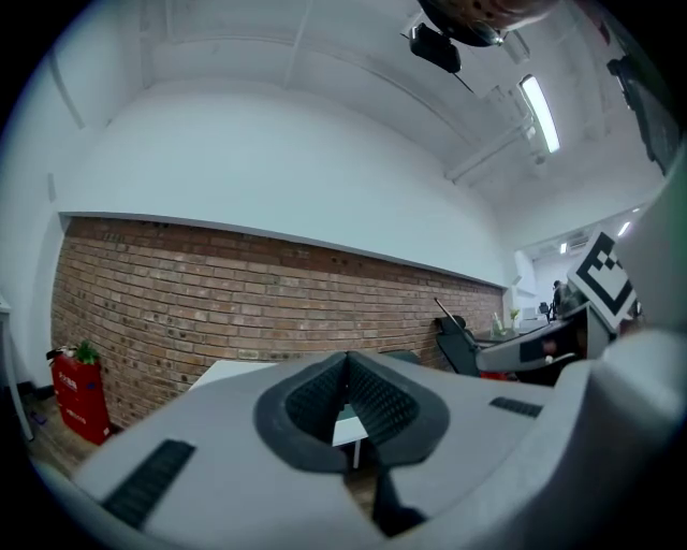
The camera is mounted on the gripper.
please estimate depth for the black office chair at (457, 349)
100.8 cm
